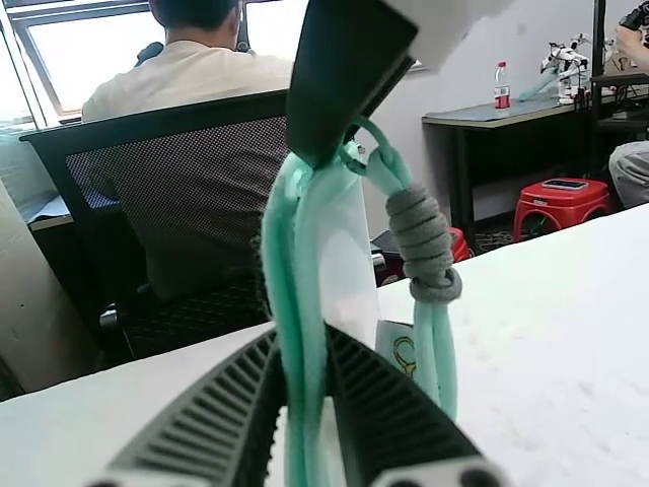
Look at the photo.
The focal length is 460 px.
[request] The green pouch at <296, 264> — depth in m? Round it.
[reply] Estimated at 0.12 meters.
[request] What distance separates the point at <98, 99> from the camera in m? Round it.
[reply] It's roughly 0.81 meters from the lens.
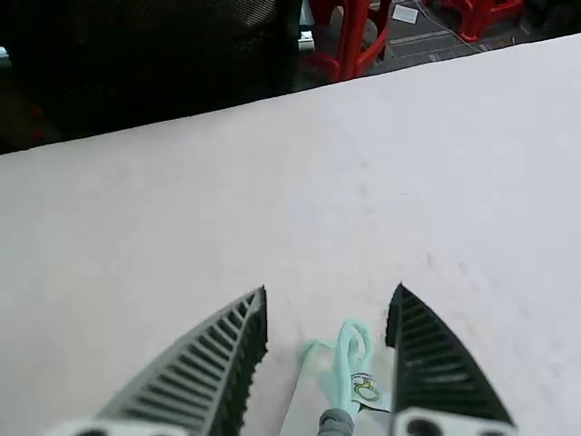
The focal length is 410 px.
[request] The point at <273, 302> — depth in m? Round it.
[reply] Estimated at 0.37 meters.
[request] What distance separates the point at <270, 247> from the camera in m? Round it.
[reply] It's roughly 0.38 meters from the lens.
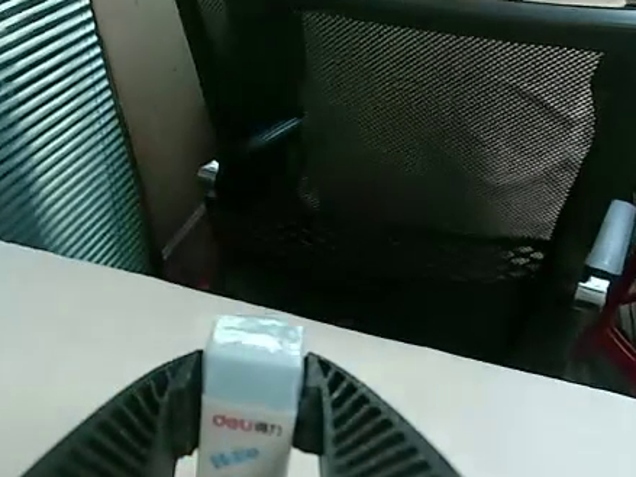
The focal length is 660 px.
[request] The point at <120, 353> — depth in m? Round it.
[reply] Estimated at 0.47 meters.
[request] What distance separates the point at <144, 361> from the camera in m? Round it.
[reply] It's roughly 0.47 meters from the lens.
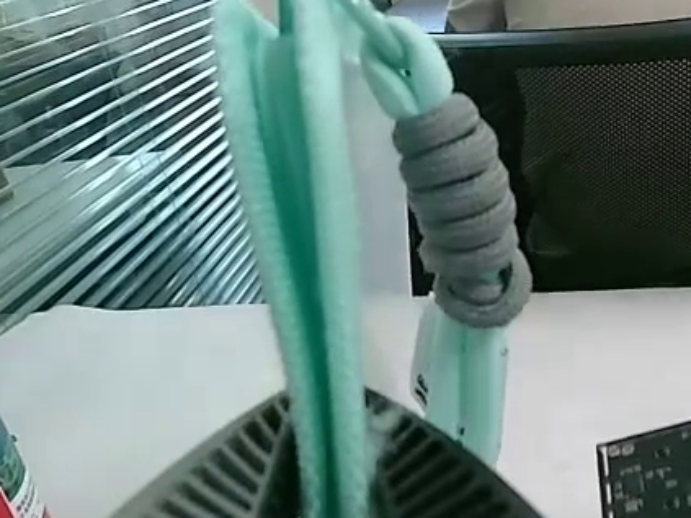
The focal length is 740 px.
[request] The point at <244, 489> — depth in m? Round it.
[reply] Estimated at 0.10 meters.
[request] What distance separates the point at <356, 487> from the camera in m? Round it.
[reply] It's roughly 0.11 meters from the lens.
